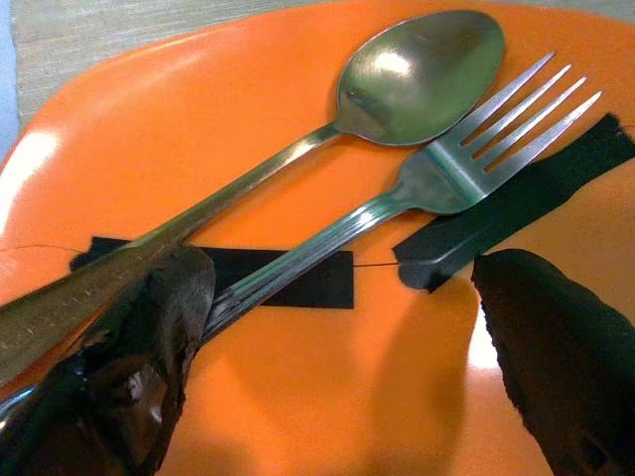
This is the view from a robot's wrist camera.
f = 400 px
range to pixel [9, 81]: 0.126 m
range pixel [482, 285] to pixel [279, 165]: 0.062 m
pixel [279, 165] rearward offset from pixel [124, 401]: 0.054 m
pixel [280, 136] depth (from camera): 0.122 m
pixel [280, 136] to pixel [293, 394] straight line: 0.073 m
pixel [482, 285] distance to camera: 0.094 m
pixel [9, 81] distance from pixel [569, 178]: 0.171 m
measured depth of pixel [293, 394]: 0.099 m
